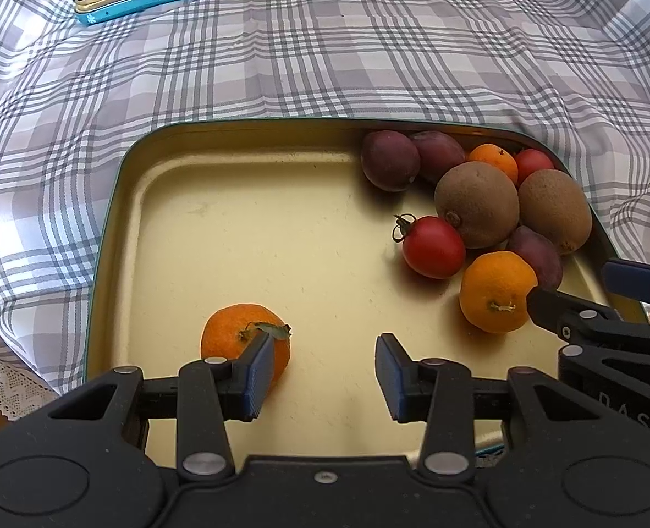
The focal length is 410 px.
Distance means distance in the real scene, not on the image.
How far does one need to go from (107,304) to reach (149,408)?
135 mm

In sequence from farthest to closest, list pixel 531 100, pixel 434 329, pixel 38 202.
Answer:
pixel 531 100
pixel 38 202
pixel 434 329

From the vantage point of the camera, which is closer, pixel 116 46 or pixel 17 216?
pixel 17 216

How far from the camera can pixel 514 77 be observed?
12.15 inches

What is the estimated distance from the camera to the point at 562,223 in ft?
0.746

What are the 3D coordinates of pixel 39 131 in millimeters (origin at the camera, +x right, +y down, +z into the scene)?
(-250, -113, 281)

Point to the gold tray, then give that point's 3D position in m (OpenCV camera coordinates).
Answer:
(235,229), at (-0.056, -0.021, 0.252)

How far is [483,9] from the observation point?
0.366 meters

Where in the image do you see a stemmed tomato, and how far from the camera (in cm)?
(433, 246), 22.5 cm

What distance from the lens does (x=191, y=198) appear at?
257mm

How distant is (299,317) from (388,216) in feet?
0.289

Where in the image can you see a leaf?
[275, 330]

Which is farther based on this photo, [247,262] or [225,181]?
[225,181]

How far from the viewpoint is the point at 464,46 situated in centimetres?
32.8

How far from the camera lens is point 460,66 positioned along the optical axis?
313mm

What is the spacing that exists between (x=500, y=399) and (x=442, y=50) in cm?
33.1

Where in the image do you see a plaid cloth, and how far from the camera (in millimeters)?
[378,54], 317 millimeters

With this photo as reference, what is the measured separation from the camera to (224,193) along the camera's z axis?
0.261 metres

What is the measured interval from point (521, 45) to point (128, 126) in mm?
359

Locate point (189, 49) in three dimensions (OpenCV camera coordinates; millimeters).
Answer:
(-124, -195, 325)

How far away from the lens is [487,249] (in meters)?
0.244
